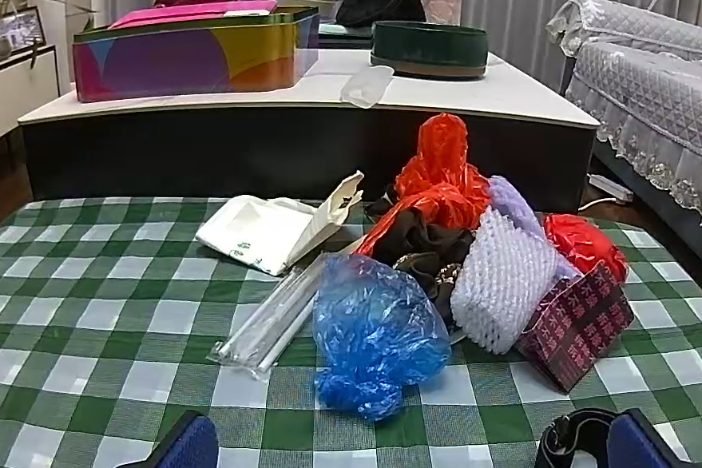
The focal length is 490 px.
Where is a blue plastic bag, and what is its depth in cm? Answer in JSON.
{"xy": [381, 335], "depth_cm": 25.3}
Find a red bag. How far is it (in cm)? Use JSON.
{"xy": [576, 239], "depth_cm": 36.0}
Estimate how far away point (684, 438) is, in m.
0.248
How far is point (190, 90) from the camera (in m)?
0.419
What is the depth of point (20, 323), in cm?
27.3
